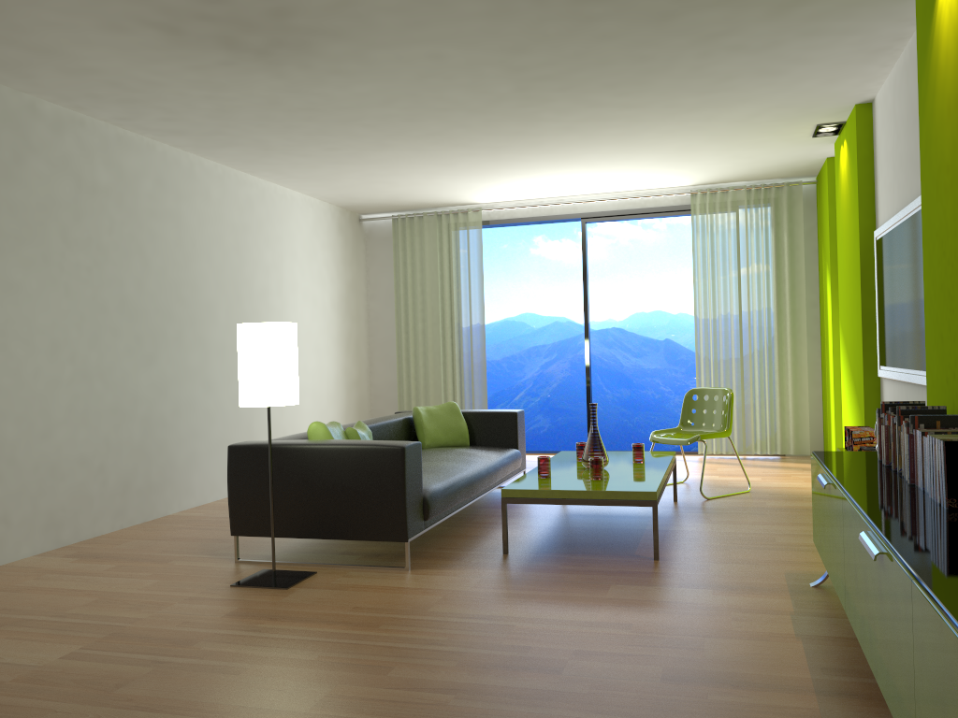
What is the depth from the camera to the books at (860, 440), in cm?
517.4
